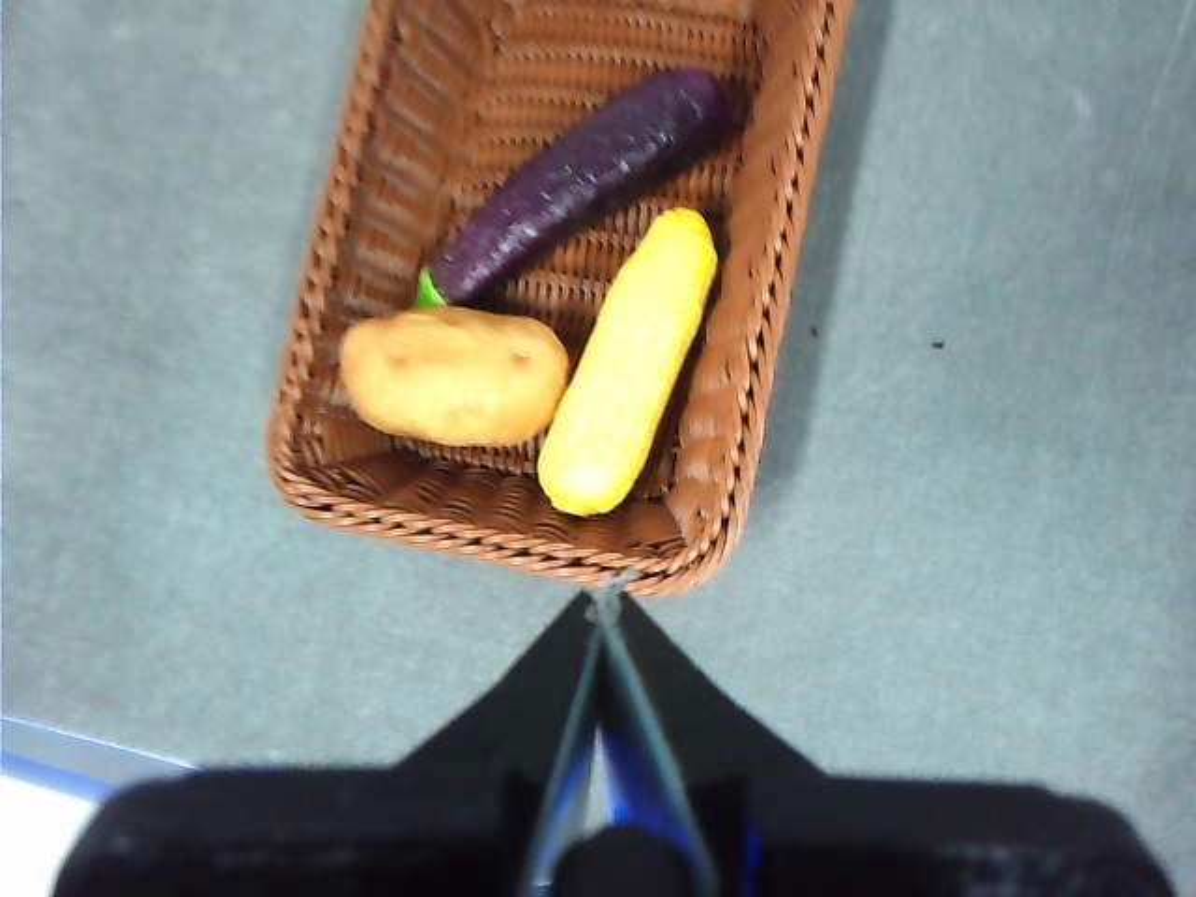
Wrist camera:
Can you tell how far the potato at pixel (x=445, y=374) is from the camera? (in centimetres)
32.4cm
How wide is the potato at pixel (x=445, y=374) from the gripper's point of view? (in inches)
2.1in
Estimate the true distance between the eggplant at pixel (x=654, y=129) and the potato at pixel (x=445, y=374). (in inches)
5.2in
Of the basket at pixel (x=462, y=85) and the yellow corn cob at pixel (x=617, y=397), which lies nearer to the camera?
The yellow corn cob
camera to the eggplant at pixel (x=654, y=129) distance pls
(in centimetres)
34.6cm
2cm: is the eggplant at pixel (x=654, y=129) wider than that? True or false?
True
